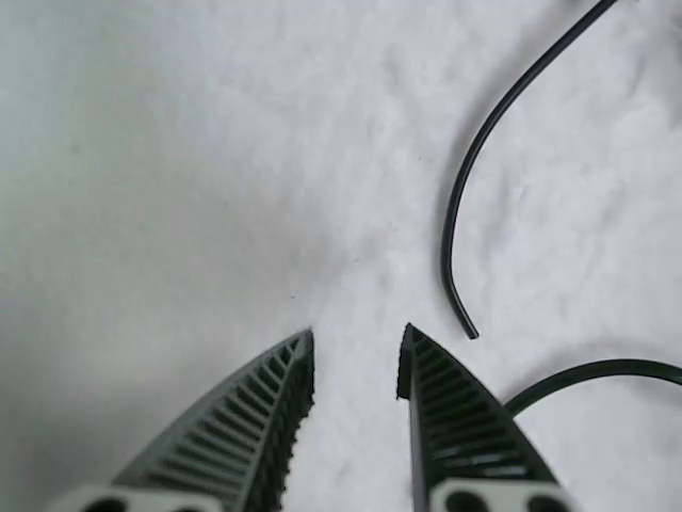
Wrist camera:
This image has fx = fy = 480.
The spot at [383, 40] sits 155 mm from the camera.
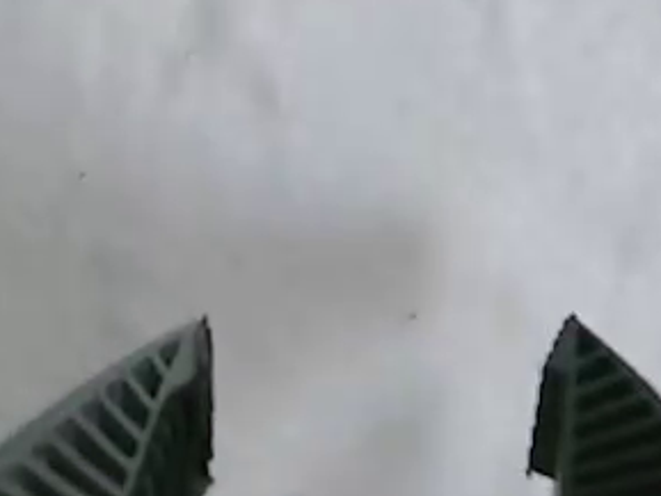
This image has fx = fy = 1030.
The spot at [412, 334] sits 151 mm from the camera.
